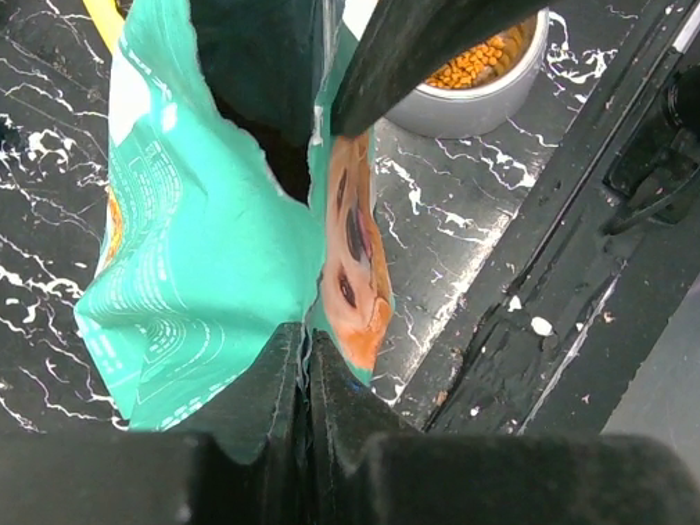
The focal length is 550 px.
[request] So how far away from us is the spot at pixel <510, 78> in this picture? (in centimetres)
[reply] The camera is 42.1 cm from the spot at pixel <510, 78>.
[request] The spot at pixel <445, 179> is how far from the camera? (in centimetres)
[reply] It's 46.9 cm away.
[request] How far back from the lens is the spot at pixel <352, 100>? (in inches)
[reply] I'd estimate 4.8 in.
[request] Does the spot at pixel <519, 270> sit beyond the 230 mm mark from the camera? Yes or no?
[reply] Yes.
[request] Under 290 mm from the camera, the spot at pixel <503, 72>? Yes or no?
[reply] No.
